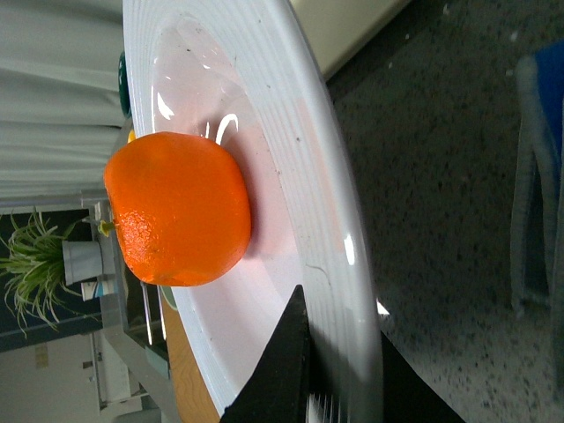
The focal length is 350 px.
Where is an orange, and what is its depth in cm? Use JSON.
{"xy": [177, 193], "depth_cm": 13.4}
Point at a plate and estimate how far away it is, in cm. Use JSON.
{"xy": [280, 129], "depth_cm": 6.9}
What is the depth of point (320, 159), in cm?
6.0
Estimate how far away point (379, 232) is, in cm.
20.3
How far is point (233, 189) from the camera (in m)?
0.150
